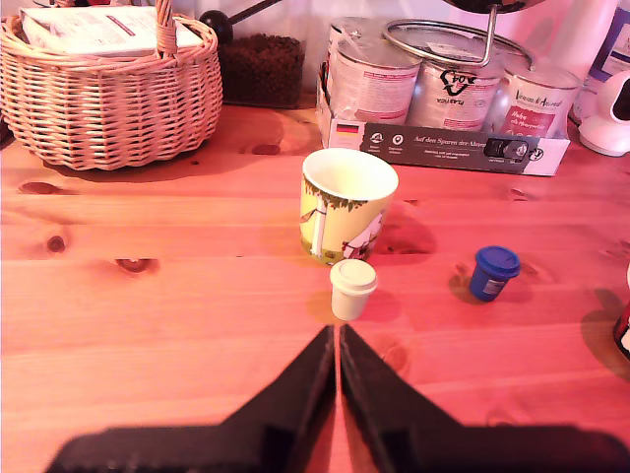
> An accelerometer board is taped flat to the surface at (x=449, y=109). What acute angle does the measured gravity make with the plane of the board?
1 deg
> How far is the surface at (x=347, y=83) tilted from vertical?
3 deg
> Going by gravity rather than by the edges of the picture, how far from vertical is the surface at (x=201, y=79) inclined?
4 deg
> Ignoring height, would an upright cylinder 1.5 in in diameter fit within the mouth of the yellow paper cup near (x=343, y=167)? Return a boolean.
True
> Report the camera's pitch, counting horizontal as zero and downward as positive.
40 deg
